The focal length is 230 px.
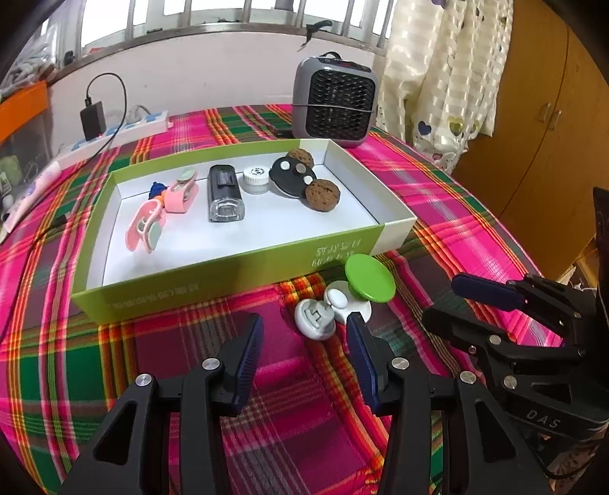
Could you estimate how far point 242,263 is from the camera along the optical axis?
12.1 centimetres

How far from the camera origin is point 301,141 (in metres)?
0.232

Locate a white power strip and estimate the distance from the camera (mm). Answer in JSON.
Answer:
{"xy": [122, 131], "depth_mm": 265}

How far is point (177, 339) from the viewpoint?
116 mm

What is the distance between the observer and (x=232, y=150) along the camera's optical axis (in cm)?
20.8

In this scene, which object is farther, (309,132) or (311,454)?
(309,132)

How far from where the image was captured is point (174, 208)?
17.2 centimetres

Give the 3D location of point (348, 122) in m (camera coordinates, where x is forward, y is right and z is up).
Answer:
(0.278, 0.060, 0.186)

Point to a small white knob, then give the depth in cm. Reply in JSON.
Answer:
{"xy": [315, 318], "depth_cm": 12.1}

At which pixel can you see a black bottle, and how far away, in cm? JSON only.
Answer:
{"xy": [225, 192], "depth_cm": 17.2}

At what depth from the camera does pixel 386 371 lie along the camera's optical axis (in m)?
0.074

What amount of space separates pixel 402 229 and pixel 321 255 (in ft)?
0.228

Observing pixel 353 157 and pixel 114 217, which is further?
pixel 353 157

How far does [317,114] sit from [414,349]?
28.5cm

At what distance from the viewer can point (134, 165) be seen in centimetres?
16.7

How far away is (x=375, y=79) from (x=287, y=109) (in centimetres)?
26.3

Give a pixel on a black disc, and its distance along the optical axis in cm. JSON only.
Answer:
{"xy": [291, 177], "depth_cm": 20.7}

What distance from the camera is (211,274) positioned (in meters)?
0.117

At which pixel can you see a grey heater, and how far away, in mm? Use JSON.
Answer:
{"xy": [335, 103], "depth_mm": 256}

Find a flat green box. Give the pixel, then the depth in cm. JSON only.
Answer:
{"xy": [213, 274], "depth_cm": 11.8}

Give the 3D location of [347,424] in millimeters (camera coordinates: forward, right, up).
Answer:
(100, 23, -87)

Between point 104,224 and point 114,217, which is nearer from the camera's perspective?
point 104,224

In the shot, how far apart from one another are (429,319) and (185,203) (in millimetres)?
202
